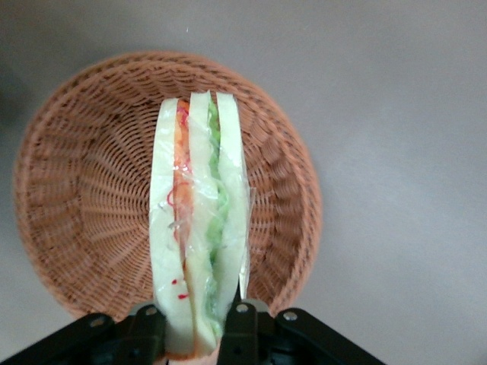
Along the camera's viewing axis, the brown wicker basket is 32 centimetres out.
